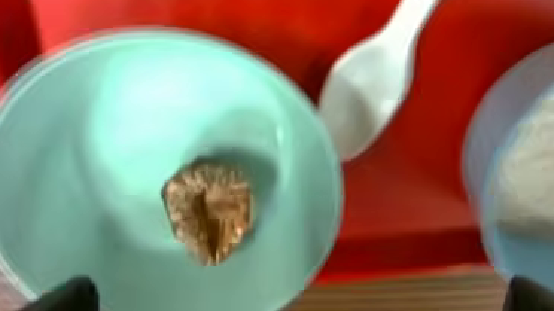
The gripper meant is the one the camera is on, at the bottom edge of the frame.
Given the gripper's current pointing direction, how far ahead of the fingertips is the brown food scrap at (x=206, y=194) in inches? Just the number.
3

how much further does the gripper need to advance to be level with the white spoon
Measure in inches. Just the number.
4

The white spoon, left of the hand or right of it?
right

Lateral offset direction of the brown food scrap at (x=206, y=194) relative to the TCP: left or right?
left

